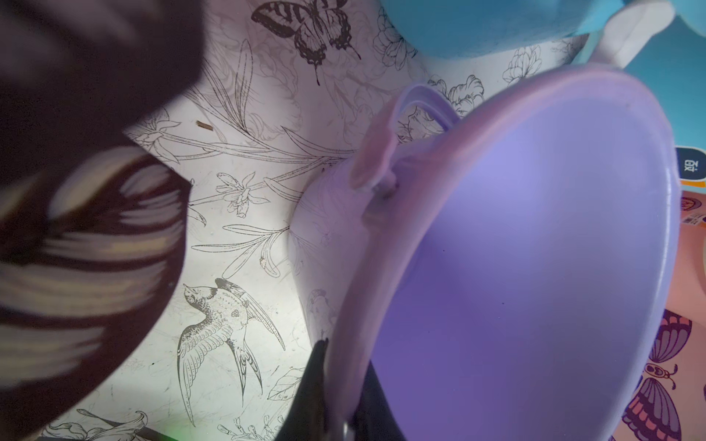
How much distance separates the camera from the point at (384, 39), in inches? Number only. 9
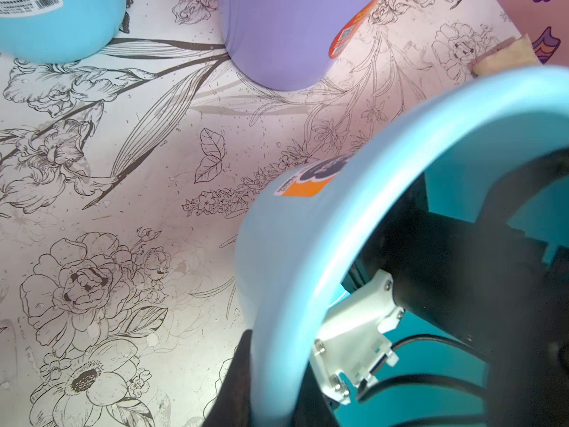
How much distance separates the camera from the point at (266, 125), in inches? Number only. 12
